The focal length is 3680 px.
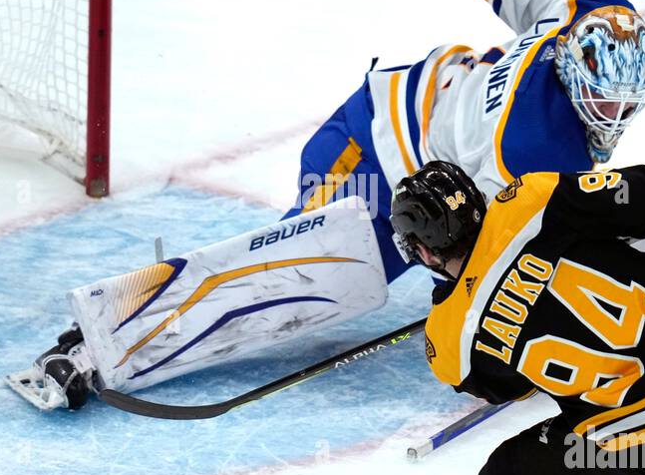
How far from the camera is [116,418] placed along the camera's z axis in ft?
21.8

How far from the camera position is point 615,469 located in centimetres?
492

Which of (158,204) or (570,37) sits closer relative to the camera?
(570,37)

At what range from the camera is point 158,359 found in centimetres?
677

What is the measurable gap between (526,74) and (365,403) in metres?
0.79

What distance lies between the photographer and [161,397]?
6.78 m

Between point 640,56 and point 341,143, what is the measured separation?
1214mm

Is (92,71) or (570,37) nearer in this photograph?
(570,37)

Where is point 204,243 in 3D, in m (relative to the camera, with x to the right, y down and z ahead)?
(-0.25, 0.01, 7.94)

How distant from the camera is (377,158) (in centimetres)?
691

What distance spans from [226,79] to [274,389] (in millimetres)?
3067

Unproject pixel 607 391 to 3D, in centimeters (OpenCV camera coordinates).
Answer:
(38, 20, 485)

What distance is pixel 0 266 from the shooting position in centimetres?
772

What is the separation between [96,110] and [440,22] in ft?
7.40

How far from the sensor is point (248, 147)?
8930mm

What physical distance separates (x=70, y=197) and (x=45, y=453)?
2.06m

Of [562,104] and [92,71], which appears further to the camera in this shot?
[92,71]

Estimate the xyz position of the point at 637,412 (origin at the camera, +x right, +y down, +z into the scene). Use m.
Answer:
(0.42, 0.23, 4.86)

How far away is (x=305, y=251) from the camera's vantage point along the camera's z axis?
22.5ft

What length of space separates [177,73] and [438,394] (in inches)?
118

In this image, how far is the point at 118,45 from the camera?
9.97 metres

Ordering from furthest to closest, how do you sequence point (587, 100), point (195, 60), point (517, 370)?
point (195, 60), point (587, 100), point (517, 370)

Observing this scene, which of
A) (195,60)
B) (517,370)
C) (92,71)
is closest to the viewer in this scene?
(517,370)
